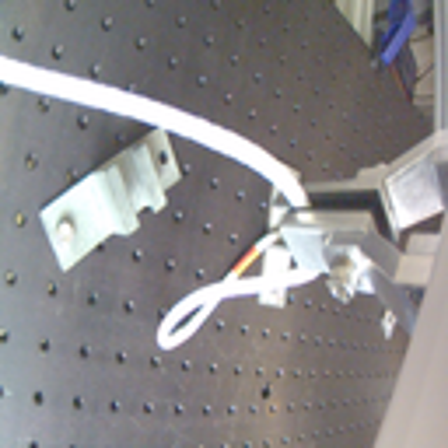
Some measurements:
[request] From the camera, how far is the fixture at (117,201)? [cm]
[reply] 18.7cm
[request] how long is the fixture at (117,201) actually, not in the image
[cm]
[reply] 8.7cm
